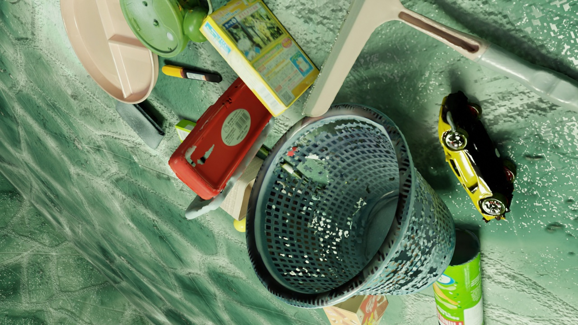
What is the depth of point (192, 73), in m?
0.675
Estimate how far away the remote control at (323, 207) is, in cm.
72.4
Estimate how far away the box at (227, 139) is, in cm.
58.7
